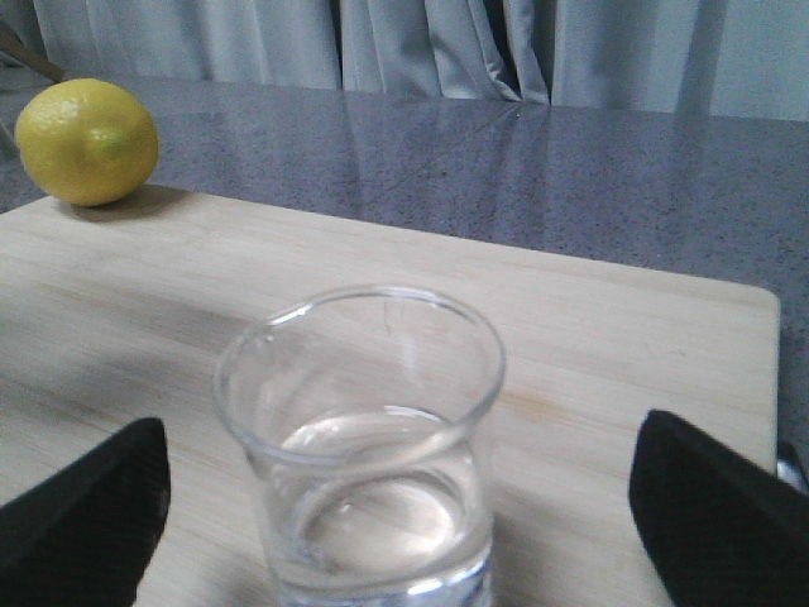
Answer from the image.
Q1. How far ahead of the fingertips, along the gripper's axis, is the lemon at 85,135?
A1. Looks like 21.2 centimeters.

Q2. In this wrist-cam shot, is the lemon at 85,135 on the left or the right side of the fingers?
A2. It's left for the lemon at 85,135.

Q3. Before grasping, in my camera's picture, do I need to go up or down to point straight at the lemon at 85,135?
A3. The answer is up.

